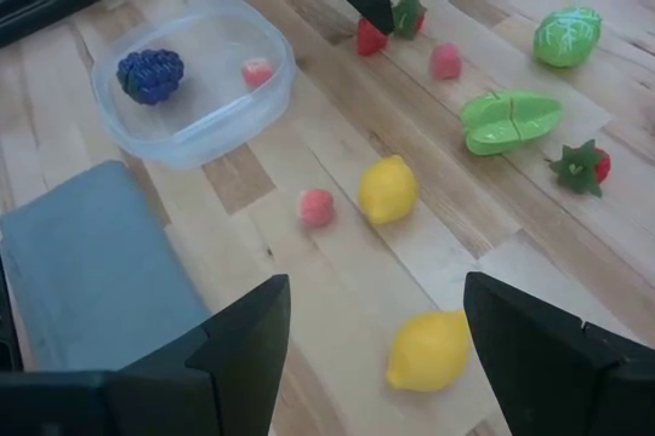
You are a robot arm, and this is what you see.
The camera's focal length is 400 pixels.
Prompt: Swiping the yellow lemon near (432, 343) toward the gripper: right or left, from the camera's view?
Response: left

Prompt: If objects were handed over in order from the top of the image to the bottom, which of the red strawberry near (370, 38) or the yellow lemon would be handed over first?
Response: the red strawberry

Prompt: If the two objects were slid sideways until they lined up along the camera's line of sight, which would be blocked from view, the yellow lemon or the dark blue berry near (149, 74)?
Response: the dark blue berry

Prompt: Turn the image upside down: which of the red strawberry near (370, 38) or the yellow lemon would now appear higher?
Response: the yellow lemon

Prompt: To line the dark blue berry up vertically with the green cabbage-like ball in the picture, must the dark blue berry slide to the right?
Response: yes

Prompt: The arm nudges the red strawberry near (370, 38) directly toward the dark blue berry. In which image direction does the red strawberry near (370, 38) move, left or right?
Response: left

